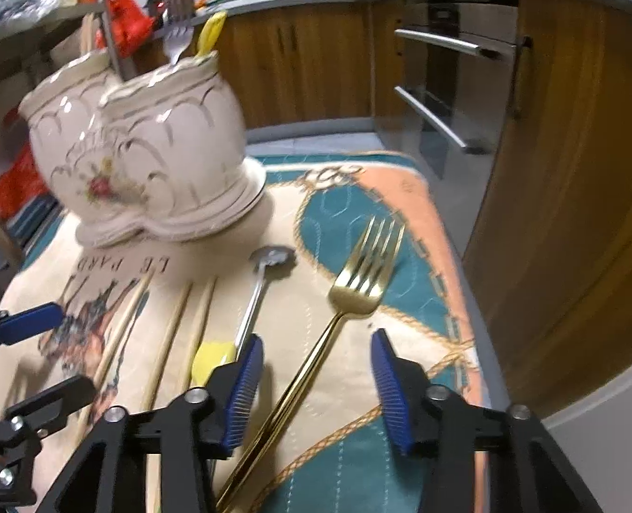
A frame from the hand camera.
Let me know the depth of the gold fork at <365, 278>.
0.153 m

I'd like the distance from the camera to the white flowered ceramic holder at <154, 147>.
0.126 m

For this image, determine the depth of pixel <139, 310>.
0.157 m

